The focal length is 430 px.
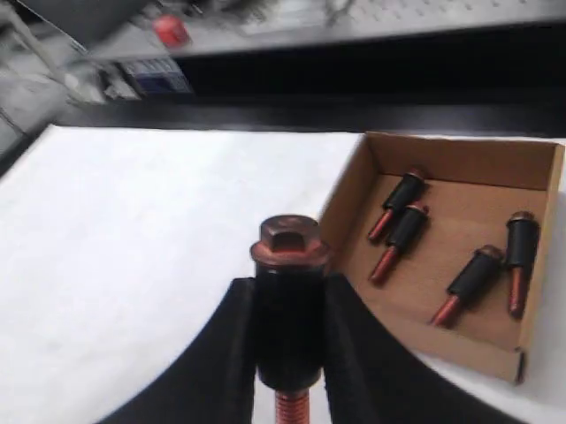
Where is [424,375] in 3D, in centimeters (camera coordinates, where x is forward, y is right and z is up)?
(7.6, 2.4, -3.2)

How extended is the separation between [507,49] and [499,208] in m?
0.229

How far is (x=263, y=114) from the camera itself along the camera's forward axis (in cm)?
64.3

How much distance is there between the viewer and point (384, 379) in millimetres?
75

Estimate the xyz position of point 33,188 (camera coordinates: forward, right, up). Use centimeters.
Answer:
(72.3, -42.0, 0.7)

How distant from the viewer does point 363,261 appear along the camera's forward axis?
38.5cm

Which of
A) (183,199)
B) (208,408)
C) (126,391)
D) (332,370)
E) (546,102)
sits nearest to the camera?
(208,408)

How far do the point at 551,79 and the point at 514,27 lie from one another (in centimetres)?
7.9

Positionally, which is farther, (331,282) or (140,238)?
(140,238)

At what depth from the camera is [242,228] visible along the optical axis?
1.550 ft

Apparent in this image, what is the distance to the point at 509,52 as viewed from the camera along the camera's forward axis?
49.4 cm

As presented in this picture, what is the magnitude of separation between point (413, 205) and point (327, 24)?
0.365 metres

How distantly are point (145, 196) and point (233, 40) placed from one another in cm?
31.6

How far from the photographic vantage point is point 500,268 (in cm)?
33.3

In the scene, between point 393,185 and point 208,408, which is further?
point 393,185

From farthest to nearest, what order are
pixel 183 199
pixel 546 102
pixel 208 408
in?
1. pixel 183 199
2. pixel 546 102
3. pixel 208 408

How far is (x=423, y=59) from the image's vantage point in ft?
1.813

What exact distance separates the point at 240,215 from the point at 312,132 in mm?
149

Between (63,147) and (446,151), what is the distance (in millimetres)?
688

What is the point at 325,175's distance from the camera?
0.488m

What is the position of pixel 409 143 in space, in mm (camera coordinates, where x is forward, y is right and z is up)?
(409, 117, 47)

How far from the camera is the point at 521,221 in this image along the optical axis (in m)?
0.347
